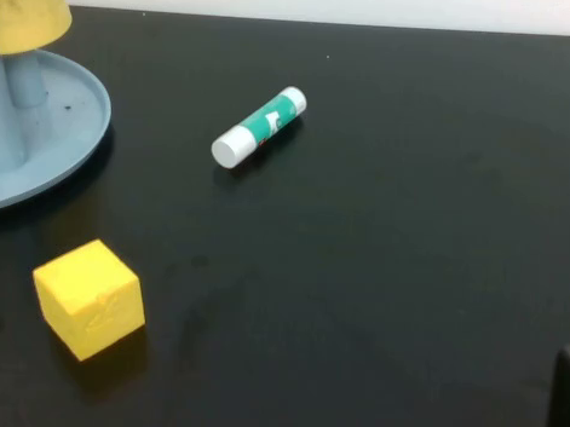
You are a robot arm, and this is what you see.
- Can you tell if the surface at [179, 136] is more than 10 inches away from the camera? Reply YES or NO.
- YES
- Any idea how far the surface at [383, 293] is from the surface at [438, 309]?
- 1.2 inches or so.
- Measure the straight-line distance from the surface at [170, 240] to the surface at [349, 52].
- The distance is about 10.2 inches.
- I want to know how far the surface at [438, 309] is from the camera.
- Its depth is about 15.4 inches.
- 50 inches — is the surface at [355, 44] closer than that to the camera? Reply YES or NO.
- YES
